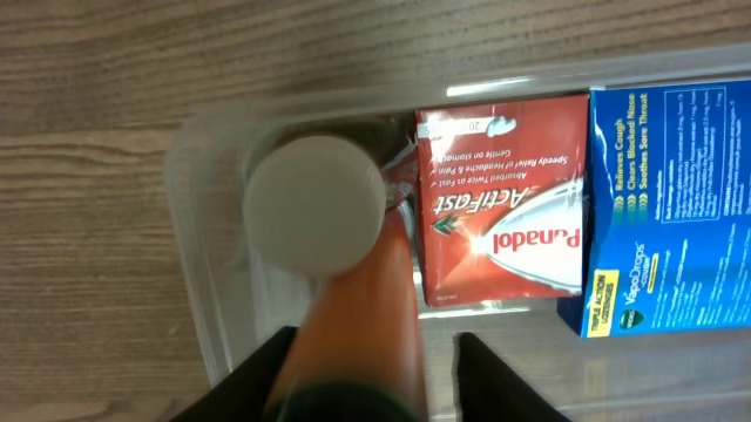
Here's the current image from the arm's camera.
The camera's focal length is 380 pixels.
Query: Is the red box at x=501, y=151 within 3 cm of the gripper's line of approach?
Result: nope
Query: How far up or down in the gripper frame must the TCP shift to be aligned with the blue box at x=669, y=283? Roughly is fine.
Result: Move 3 cm down.
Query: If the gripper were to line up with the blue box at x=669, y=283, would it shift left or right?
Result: I'd say right.
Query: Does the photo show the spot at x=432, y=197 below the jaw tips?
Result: Nope.
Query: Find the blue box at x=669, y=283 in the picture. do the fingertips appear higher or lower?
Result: The fingertips are lower in the picture.
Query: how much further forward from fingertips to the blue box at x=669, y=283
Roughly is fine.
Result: I'd say 7 cm.
